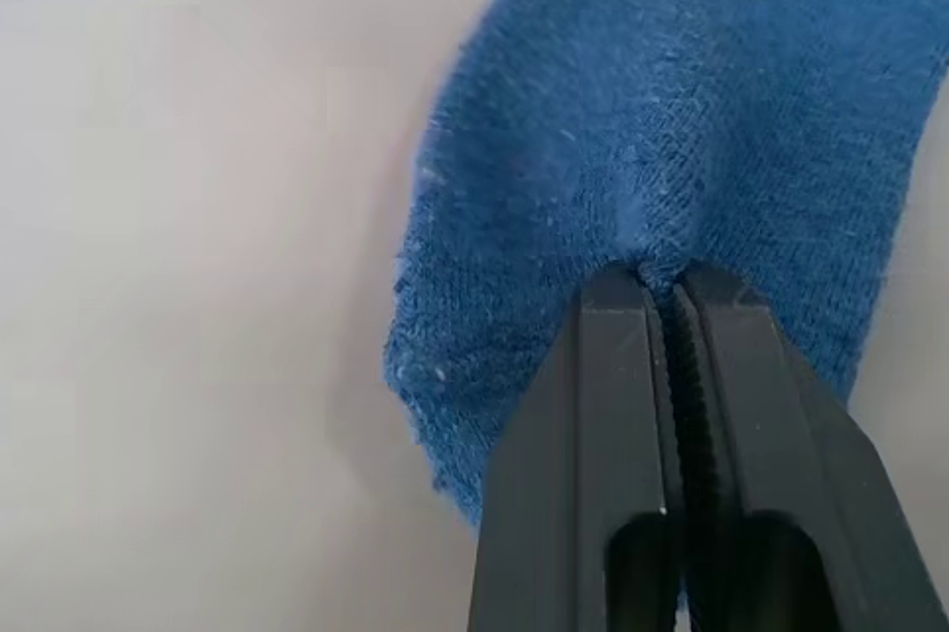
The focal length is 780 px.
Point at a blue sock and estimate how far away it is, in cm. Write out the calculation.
Location: (699, 77)
Edges: (447, 86), (892, 232)
Apparent size = sqrt((892 - 447)^2 + (232 - 86)^2) = 468 px
Physical size ≈ 7.4 cm
Depth = focal length * physical size / apparent size = 780 * 7.4 / 468 = 12.3 cm
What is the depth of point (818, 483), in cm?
6.2
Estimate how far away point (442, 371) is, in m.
0.098
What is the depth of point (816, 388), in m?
0.069
